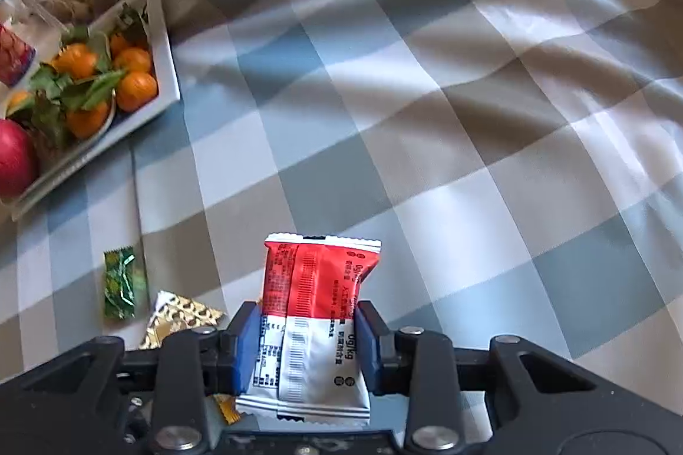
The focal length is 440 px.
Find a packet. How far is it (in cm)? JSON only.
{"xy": [308, 377], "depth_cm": 13.2}
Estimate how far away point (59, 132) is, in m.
0.351
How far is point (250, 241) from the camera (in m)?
0.299
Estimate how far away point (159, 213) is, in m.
0.337
